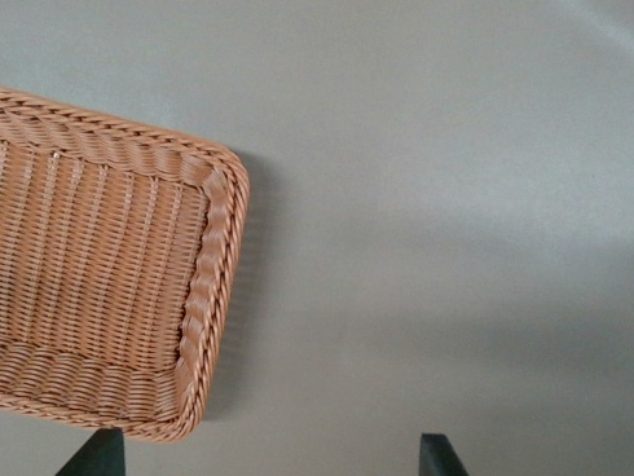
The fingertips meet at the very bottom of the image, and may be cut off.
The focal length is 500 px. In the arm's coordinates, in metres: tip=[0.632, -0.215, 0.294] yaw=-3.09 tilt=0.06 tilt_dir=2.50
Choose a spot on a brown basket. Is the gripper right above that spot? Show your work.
Brown basket: at (62, 238)
Spot straight below the gripper: (278, 299)
Offset right in the picture ≈ -0.188 m
Offset up in the picture ≈ 0.060 m
Picture right, in the arm's axes = (cos(yaw), sin(yaw)) = (cos(-3.09), sin(-3.09)) = (-0.999, -0.052)
Picture up, in the arm's axes = (-sin(yaw), cos(yaw)) = (0.052, -0.999)
Move = offset right · picture right + offset up · picture up = -0.188 · (-0.999, -0.052) + 0.060 · (0.052, -0.999) = (0.191, -0.050) m
Goal = tip + move = (0.632, -0.215) + (0.191, -0.050) = (0.823, -0.265) m
Length of the move = √(0.191² + (-0.050)²) = 0.197 m
Lined up (within 0.02 m)? 0.197 ≥ 0.02, so no
